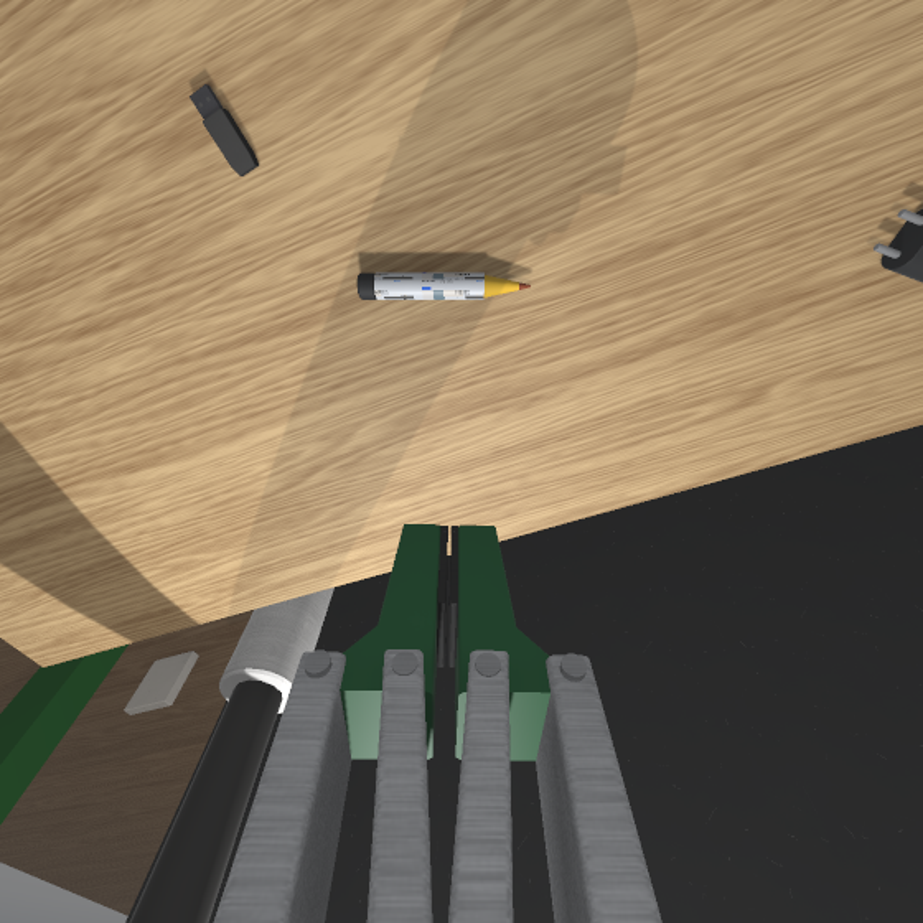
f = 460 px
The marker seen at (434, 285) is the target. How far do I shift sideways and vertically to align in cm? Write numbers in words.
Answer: Left one centimetre and up three centimetres.
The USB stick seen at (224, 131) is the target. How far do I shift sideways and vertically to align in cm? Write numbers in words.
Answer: Left thirteen centimetres and up eleven centimetres.
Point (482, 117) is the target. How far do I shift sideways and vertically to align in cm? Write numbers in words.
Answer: Right two centimetres and up twelve centimetres.
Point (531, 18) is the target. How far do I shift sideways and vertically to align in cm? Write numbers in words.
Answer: Right four centimetres and up sixteen centimetres.
